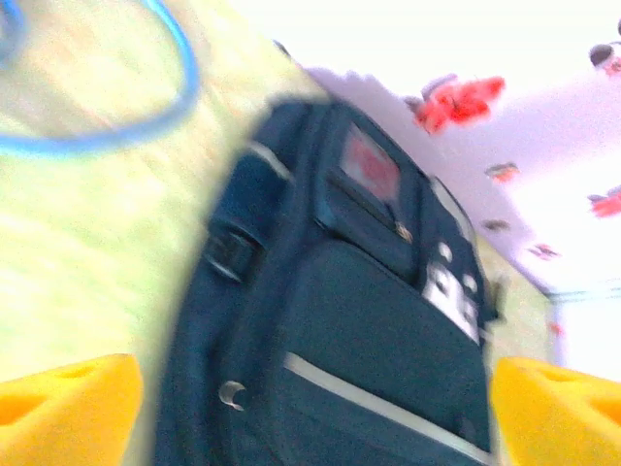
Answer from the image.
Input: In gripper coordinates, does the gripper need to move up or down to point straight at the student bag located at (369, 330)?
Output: The gripper should go down.
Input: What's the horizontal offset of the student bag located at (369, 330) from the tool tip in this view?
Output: 4.1 centimetres to the right or so.
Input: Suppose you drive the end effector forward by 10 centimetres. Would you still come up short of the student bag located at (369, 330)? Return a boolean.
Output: true
